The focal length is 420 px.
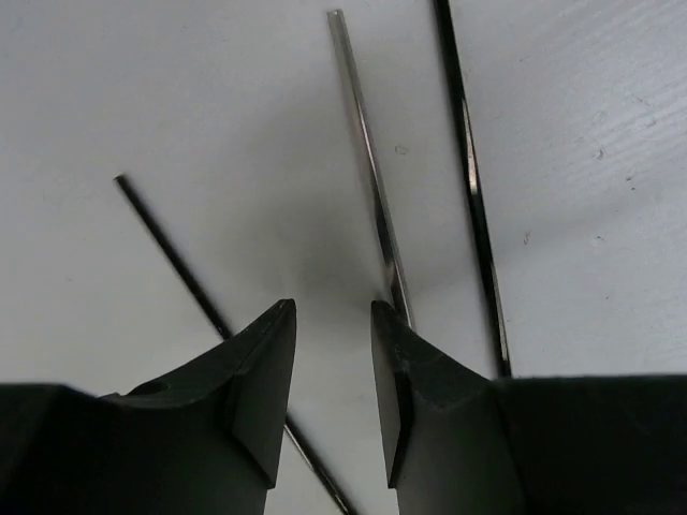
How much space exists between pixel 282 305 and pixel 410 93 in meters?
0.075

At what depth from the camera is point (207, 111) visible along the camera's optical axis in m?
0.123

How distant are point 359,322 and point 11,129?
13.8 cm

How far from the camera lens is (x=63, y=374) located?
8.85 inches

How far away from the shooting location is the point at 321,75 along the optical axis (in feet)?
0.363

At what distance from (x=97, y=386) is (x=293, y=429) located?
0.363 feet

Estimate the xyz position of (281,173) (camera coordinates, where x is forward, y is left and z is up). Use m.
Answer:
(0.129, 0.020, 0.028)

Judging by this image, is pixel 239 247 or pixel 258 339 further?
pixel 239 247

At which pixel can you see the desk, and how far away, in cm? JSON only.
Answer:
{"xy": [161, 107], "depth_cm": 12.6}

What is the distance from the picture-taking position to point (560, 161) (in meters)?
0.109

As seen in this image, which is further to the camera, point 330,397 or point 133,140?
point 330,397

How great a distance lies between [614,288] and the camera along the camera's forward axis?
12.6cm

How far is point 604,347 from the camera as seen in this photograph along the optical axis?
13.8 cm

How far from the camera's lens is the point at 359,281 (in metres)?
0.146

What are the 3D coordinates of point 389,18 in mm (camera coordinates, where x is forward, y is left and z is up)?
(100, -10, 59)

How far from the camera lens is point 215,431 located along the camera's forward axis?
0.064m

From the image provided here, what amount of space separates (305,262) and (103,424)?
10.7 centimetres

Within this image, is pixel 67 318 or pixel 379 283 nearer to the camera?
pixel 379 283
